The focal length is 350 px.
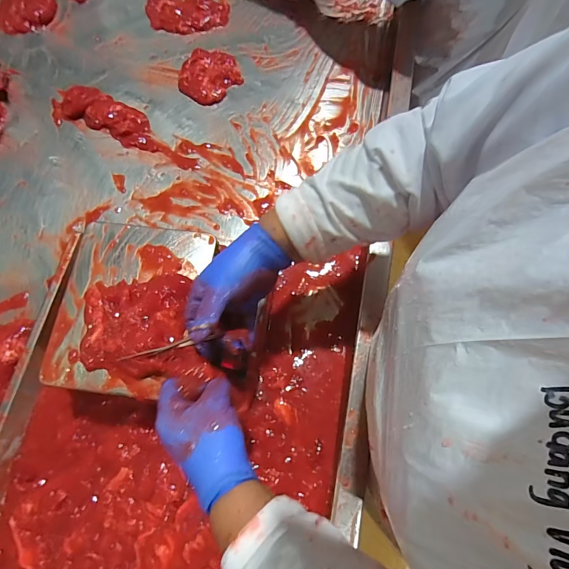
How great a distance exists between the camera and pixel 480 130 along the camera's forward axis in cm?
29.0

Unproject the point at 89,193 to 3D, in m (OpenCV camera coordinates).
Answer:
(-0.367, -0.171, 0.660)

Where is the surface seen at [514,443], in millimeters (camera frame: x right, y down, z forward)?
(112, 78, 173)

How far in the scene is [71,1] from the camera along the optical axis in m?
0.78

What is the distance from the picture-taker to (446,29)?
76.2cm

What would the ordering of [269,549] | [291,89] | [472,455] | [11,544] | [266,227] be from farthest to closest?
[291,89]
[11,544]
[266,227]
[269,549]
[472,455]

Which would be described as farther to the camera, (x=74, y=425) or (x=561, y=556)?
(x=74, y=425)

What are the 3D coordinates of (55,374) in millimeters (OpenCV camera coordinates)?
(-285, 112, 434)

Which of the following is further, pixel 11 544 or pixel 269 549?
pixel 11 544

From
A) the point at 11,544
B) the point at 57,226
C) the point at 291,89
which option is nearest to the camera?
the point at 11,544

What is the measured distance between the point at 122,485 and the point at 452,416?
47.6cm

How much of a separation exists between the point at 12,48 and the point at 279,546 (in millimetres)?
1002

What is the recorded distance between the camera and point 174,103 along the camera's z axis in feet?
2.34

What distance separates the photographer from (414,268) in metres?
0.31

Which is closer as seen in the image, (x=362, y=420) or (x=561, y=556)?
(x=561, y=556)

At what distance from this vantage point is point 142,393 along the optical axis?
0.42m

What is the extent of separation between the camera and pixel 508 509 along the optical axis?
167 millimetres

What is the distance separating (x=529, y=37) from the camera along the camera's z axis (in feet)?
2.48

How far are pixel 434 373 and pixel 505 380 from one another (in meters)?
0.05

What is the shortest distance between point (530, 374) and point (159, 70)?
0.84m

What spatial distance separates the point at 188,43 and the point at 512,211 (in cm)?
79.6

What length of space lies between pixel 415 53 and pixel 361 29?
182 mm

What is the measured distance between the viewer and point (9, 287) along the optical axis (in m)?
0.59
